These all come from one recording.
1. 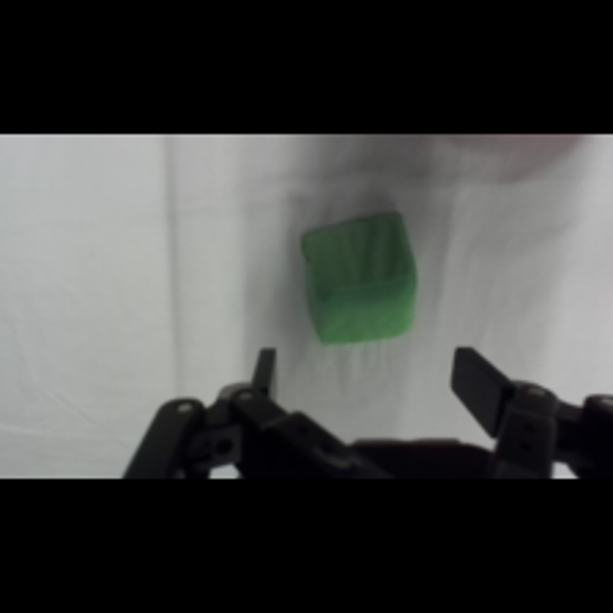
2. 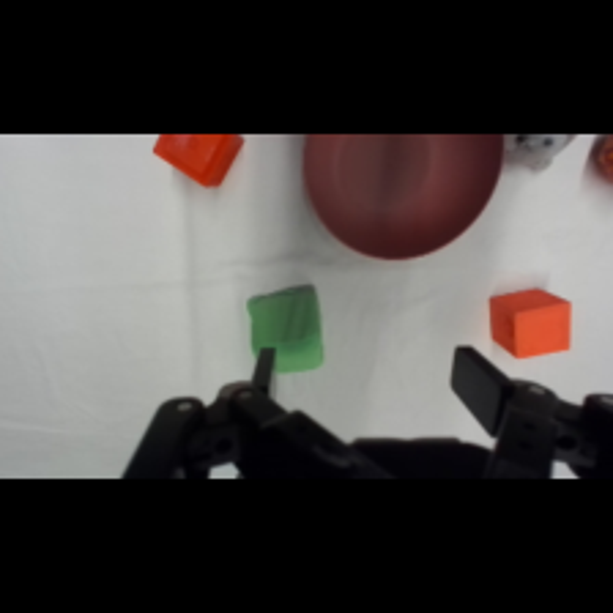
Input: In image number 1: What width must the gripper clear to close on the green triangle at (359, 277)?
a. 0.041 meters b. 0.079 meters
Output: b. 0.079 meters
